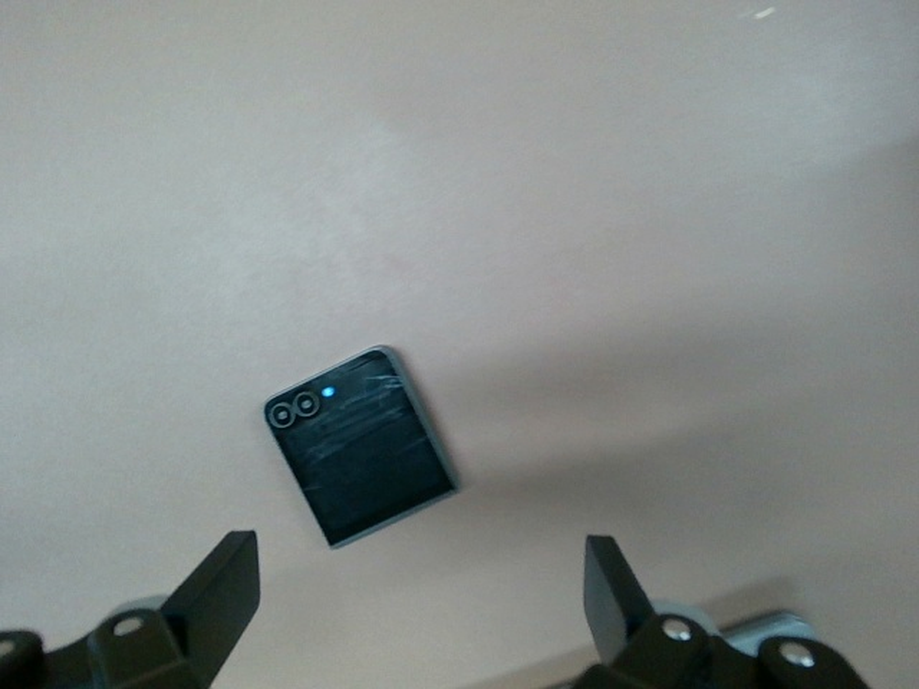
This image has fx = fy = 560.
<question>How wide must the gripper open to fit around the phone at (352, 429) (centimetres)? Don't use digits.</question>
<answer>eight centimetres</answer>
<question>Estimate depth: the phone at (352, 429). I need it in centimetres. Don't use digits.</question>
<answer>twenty-nine centimetres</answer>
